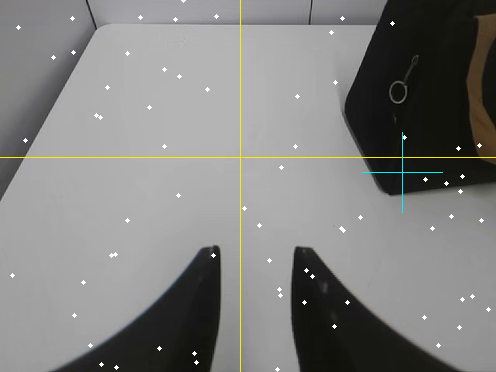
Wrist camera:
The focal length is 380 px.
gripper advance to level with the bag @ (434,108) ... 21.6 centimeters.
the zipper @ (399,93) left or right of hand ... Right.
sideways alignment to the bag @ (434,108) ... 15.1 centimeters right.
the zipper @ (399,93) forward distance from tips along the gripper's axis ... 24.5 centimeters.
